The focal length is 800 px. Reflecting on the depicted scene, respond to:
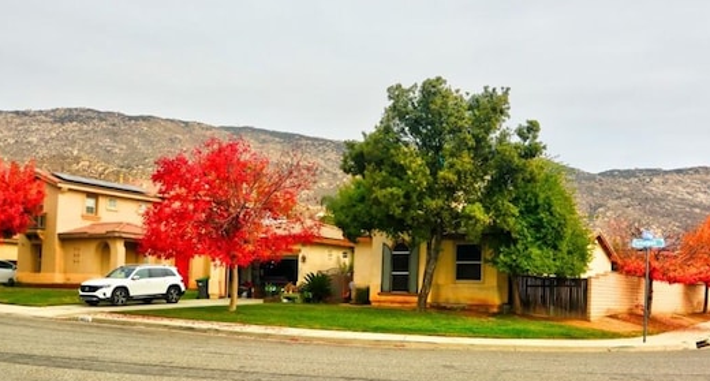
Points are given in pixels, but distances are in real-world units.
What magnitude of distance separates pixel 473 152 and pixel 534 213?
140 inches

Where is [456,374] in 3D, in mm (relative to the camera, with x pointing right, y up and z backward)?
(1886, -3416, -14739)

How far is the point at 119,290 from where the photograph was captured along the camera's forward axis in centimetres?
3308

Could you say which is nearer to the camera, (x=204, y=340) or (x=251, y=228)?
(x=204, y=340)

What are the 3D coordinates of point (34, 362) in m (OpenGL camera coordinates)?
(-5.64, -3.03, -14.24)

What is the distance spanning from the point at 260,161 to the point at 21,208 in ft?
64.6

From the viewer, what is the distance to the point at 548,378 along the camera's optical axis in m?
14.4

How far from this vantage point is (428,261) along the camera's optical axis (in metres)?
31.5

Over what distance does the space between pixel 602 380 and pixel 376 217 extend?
16.8m

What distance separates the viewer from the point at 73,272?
46.9 meters

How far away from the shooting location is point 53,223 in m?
46.8

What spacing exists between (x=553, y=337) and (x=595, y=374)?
9.12 m

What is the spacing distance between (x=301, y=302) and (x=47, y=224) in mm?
18928

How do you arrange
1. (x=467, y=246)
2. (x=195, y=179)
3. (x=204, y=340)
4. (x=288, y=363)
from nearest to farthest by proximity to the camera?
(x=288, y=363) → (x=204, y=340) → (x=195, y=179) → (x=467, y=246)

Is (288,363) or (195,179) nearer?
(288,363)

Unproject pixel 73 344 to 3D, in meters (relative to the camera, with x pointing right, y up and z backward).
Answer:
(-6.16, -3.37, -17.65)

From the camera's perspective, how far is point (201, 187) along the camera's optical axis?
2805 centimetres

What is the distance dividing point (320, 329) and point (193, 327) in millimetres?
3792

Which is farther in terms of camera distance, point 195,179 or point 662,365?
point 195,179

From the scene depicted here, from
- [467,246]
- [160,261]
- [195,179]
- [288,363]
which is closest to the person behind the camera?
[288,363]

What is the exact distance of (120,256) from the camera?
44.7 meters

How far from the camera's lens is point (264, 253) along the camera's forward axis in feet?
94.7

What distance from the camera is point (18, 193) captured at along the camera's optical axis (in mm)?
43075
